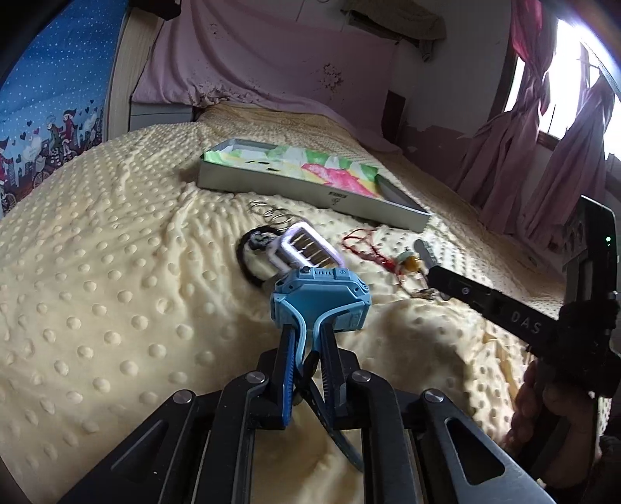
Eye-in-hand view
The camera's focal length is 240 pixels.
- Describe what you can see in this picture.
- My gripper is holding a light blue wristwatch above a bed with a dotted cream cover, where a shallow grey box with a colourful inside and a few small items are lying, and a hand is visible on the right.
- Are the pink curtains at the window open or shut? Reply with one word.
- Open
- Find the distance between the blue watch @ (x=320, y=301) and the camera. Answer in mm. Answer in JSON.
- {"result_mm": 123}
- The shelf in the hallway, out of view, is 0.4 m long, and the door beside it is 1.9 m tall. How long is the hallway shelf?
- 0.4 m
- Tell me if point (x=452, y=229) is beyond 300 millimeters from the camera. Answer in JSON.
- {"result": true}
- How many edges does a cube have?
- A cube has 12 edges.
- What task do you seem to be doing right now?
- I seem to be picking up or moving a watch, perhaps to put it in the box.
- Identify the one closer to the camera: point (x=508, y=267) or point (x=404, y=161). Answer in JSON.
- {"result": "point (x=508, y=267)"}
